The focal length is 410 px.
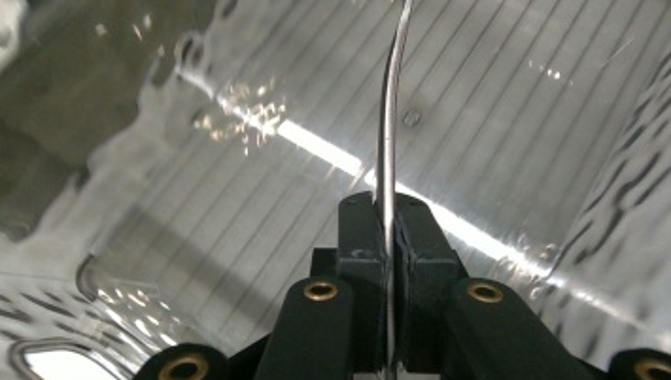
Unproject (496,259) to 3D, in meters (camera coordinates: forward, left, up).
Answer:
(0.151, -0.059, -0.026)

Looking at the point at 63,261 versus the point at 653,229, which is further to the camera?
the point at 63,261

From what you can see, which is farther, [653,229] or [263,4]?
[263,4]

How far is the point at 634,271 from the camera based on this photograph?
103 mm

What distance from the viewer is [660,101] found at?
0.483 feet

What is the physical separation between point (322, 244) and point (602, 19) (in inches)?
6.12

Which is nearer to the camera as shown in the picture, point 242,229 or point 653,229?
point 653,229

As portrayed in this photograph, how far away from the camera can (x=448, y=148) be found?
164 millimetres

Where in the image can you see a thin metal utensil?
(392, 110)

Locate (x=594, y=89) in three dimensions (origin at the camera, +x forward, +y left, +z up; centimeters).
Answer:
(16.8, -10.7, 4.1)

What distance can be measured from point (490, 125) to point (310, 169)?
0.245 feet

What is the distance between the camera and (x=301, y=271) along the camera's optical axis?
0.504 feet

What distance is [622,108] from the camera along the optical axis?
16.5 cm

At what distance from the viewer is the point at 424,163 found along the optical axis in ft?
0.535

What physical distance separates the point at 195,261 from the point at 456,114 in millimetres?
119

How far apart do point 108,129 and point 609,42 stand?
21.4 centimetres

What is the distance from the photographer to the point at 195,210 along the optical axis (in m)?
0.162

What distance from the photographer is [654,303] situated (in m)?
0.089
